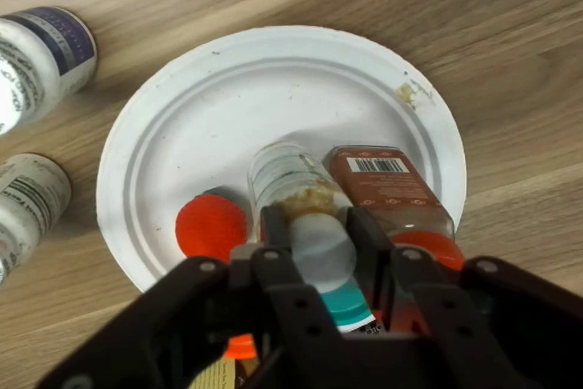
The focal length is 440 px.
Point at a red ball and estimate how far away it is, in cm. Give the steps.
Pixel: (209, 226)
Opposite edges: (175, 223), (246, 231)
Apparent size = √((246 - 175)² + (231 - 223)²) = 71 px
Physical size ≈ 4.2 cm
Depth = focal length · physical size / apparent size = 440 · 4.2 / 71 = 26.0 cm
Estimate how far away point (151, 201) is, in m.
0.282
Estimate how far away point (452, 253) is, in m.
0.175
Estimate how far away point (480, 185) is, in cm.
27.5
